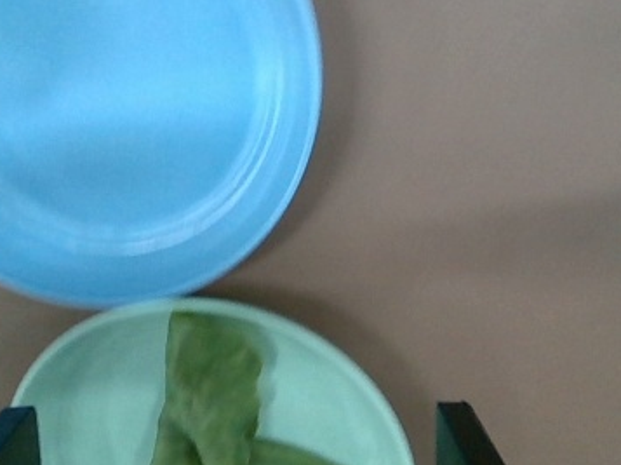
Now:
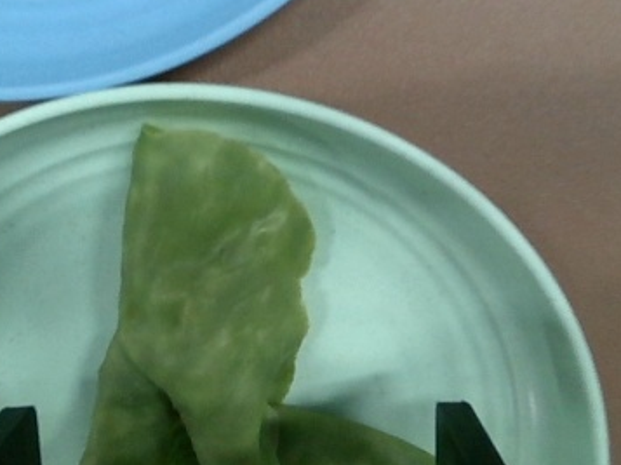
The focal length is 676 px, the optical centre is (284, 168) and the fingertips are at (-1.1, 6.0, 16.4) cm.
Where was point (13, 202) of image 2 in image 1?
[111, 346]
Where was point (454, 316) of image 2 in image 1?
[342, 396]
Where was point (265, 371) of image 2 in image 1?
[235, 428]
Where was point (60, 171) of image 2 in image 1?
[134, 336]
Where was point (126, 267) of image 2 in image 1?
[166, 378]
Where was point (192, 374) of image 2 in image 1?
[198, 430]
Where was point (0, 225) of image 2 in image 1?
[106, 357]
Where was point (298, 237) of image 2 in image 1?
[251, 364]
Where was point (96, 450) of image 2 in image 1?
[156, 460]
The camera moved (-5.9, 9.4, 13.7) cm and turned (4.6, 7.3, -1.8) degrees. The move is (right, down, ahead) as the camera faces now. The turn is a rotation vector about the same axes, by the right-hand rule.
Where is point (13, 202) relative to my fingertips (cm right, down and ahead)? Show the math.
In image 1: (111, 346)
Lens distortion: small
Without the rotation = (111, 346) rotated by (-4.6, -7.3, 1.8) degrees = (3, 407)
Parallax in y = 407 − 202 = 205 px
Pixels from centre = 407 − 168 = 239 px
Depth = (focal length × move down − pixels from centre × move ahead) / parallax = (676 × 9.4 − 239 × 13.7) / 205 = (6354.4 − 3274.3) / 205 = 3080.1 / 205 = 15.0 cm
Right of the camera = (x − centre x) × depth / focal length = (13 − 284) × 15.0 / 676 = -6.0 cm
Down from the camera = (y − centre y) × depth / focal length = (202 − 168) × 15.0 / 676 = 0.8 cm
Offset = (right, down, depth) − fingertips = (-6.0, 0.8, 15.0) − (-1.1, 6.0, 16.4) = (-4.9, -5.2, -1.4) cm
Between the fingers? no
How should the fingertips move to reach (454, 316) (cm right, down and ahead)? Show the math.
In image 1: (342, 396)
Lens distortion: small
Without the rotation = (342, 396) rotated by (-4.6, -7.3, 1.8) degrees = (248, 458)
Parallax in x = 248 − 454 = -206 px
Pixels from centre = 248 − 284 = -36 px
Depth = (focal length × move right − pixels from centre × move ahead) / parallax = (676 × (-5.9) − (-36) × 13.7) / (-206) = (-3988.4 − (-493.2)) / (-206) = -3495.2 / (-206) = 17.0 cm
Right of the camera = (x − centre x) × depth / focal length = (454 − 284) × 17.0 / 676 = 4.3 cm
Down from the camera = (y − centre y) × depth / focal length = (316 − 168) × 17.0 / 676 = 3.7 cm
Offset = (right, down, depth) − fingertips = (4.3, 3.7, 17.0) − (-1.1, 6.0, 16.4) = (5.4, -2.3, 0.6) cm
Between the fingers? no
